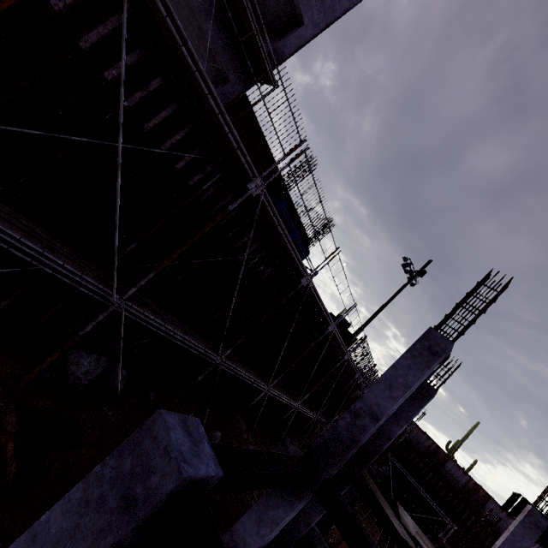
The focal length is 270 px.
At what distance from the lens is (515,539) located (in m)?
10.7

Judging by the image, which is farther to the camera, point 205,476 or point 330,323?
point 330,323

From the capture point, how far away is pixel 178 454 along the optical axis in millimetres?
2203

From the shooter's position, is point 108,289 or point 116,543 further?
point 108,289

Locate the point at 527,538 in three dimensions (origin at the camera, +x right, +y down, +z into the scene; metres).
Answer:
(9.77, 10.20, 10.58)

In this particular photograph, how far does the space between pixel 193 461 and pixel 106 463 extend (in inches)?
30.4

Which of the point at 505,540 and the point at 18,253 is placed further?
the point at 505,540

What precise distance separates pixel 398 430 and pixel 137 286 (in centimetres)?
997

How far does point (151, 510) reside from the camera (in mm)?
2064

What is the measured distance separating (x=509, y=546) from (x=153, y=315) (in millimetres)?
15879

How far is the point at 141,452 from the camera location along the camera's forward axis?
2.29 meters

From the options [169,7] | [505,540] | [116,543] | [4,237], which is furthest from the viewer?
[505,540]

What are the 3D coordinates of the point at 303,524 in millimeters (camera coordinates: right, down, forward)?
(1014, 8598, 9406)

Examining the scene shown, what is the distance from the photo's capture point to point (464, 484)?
27.5 metres

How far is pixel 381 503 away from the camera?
9117 millimetres

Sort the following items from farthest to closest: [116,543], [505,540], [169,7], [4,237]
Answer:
[505,540]
[4,237]
[169,7]
[116,543]

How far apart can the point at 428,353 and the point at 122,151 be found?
8.11m

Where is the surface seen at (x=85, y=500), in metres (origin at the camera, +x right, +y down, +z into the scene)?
(-1.55, 1.86, 2.25)

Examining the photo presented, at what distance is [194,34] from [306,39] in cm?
464

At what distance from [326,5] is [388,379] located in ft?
47.3

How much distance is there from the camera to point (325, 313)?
438 inches

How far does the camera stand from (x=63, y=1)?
169 inches

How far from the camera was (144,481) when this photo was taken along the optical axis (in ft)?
7.06
